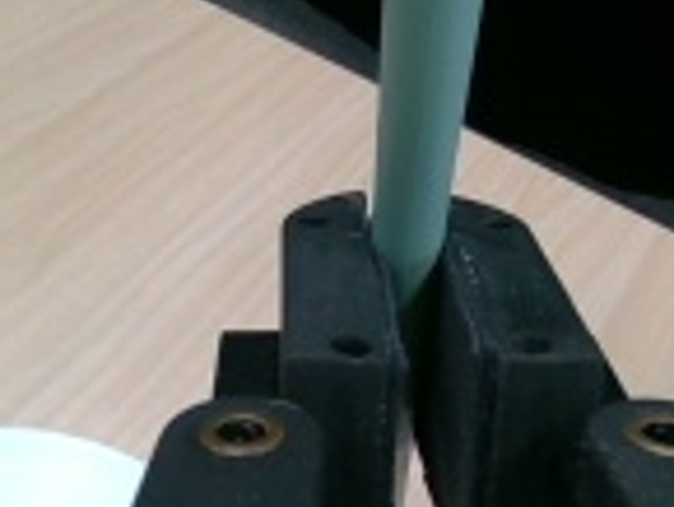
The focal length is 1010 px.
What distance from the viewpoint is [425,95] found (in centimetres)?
8.9

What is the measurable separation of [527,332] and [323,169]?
1.474 ft

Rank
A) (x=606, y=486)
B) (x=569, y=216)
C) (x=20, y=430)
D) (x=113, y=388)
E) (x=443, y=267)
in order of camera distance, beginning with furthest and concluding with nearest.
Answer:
(x=569, y=216), (x=113, y=388), (x=20, y=430), (x=443, y=267), (x=606, y=486)

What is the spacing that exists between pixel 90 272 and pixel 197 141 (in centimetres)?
10.8

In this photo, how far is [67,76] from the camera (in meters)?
0.553

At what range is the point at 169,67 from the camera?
57.4 centimetres

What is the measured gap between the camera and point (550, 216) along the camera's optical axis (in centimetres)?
53.4

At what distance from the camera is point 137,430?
15.81 inches

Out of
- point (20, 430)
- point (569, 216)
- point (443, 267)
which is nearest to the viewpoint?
point (443, 267)

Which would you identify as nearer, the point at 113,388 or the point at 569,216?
the point at 113,388

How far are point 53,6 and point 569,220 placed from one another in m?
0.322

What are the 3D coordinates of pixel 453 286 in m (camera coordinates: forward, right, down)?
(0.096, 0.011, 0.003)

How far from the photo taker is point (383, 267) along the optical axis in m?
0.100

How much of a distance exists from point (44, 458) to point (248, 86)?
269 mm

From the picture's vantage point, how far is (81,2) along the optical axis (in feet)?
1.981

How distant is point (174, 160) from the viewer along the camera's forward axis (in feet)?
1.705

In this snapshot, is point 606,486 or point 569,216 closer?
point 606,486

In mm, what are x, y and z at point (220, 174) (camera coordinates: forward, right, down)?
(518, -59, -40)

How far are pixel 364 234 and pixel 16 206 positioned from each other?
1.323 ft

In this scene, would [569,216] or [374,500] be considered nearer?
[374,500]

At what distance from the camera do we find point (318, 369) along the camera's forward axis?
8.2cm

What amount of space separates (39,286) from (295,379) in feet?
1.265

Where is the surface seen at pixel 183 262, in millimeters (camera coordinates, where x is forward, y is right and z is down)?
(470, -71, 5)
